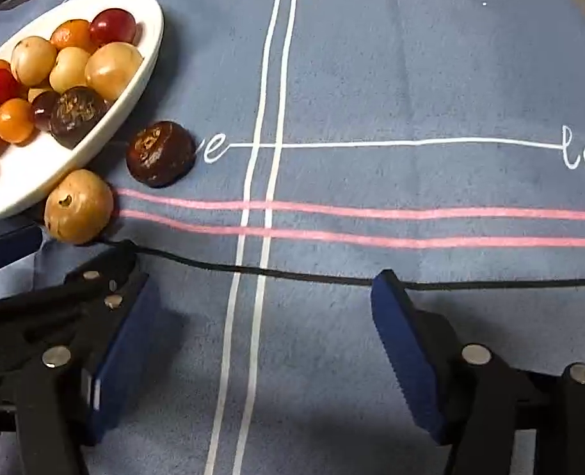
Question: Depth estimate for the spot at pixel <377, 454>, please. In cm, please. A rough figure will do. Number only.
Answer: 14

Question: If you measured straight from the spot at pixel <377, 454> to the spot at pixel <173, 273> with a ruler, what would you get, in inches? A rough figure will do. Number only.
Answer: 5

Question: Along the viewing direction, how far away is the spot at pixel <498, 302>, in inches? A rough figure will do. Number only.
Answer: 6

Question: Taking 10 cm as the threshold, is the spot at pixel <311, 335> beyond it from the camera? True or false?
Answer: True.

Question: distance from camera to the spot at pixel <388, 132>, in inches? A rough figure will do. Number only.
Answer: 8

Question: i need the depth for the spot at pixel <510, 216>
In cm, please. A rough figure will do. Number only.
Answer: 16

